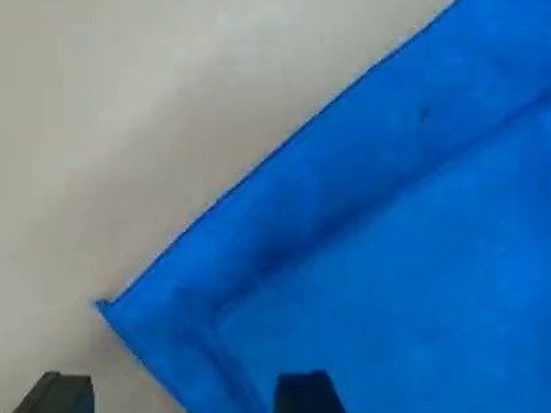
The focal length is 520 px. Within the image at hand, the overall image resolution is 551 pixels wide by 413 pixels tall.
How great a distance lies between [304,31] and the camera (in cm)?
20.2

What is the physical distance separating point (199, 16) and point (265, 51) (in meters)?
0.028

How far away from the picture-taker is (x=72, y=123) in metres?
0.202

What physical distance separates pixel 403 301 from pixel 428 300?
0.010 metres

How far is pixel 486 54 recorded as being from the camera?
0.203m

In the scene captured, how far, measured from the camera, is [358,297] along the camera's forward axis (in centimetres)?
21.4

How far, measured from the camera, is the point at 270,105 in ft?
0.671

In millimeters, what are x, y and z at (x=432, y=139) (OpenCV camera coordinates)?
(59, -25, 207)

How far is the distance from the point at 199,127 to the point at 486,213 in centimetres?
11.7

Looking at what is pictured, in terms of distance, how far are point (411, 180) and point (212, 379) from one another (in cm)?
11.5

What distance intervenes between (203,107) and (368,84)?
0.207ft

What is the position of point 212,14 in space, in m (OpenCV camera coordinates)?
(-0.024, -0.073, 0.199)

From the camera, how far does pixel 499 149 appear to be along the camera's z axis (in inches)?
8.21

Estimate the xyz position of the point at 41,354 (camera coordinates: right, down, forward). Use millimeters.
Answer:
(-101, 64, 214)

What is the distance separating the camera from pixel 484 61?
0.667 feet

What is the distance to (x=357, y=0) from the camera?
201mm

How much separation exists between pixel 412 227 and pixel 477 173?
0.032m

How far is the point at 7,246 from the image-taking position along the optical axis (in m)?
0.207
